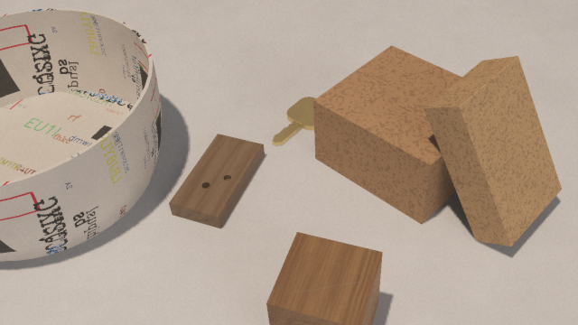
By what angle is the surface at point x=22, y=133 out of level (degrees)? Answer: 0 deg.
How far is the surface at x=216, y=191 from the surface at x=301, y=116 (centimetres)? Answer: 8.9 centimetres.
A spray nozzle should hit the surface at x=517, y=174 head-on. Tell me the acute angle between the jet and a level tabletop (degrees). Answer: 31 deg.
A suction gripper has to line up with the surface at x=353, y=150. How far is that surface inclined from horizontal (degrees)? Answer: 90 deg.
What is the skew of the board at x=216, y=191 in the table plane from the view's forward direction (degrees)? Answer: 25 deg.
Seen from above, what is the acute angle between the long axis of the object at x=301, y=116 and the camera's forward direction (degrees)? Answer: 43 deg.
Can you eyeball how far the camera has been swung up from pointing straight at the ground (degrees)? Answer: 46 deg.
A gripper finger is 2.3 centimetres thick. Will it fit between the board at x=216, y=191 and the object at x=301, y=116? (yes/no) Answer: No.
